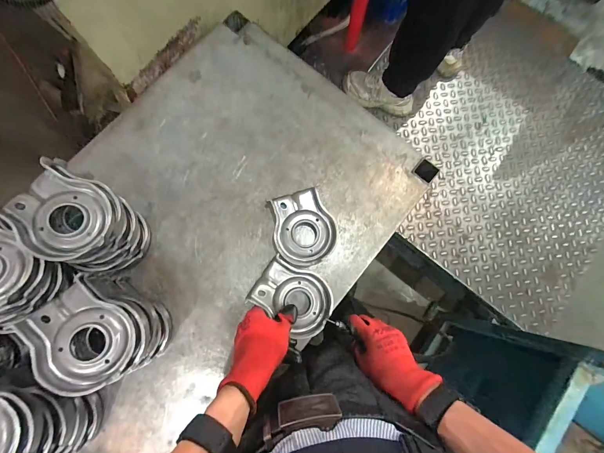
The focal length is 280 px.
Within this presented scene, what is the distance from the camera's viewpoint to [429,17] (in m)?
0.699

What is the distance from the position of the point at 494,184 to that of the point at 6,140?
195.2 centimetres

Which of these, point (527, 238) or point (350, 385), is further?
point (527, 238)

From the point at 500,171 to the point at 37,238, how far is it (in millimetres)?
1221

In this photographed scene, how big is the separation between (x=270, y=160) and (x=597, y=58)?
158.2cm

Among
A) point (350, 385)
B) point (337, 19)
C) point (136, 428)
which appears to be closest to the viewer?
point (350, 385)

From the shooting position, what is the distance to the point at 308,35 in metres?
0.954

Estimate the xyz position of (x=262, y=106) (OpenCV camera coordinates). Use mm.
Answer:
(-72, -221, 516)

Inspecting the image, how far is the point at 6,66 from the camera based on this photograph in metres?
1.110

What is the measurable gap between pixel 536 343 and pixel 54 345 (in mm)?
946

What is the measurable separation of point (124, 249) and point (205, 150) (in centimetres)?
20.8

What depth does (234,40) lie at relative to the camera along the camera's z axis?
1.741 ft

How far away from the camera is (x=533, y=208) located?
0.981 metres

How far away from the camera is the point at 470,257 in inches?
37.22

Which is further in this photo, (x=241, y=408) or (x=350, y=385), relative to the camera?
(x=350, y=385)

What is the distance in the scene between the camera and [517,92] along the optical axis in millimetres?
1036

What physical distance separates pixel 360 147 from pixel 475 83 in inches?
33.37

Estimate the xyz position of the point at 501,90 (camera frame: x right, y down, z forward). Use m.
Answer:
(0.735, -0.499, 1.035)

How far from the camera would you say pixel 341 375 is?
387mm

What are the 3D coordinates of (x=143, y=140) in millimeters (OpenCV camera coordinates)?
(-276, -150, 490)

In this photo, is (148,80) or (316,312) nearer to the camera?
(316,312)

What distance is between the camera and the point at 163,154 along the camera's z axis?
0.487 meters

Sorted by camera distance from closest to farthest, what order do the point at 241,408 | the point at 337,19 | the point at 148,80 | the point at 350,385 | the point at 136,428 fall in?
1. the point at 241,408
2. the point at 350,385
3. the point at 136,428
4. the point at 148,80
5. the point at 337,19
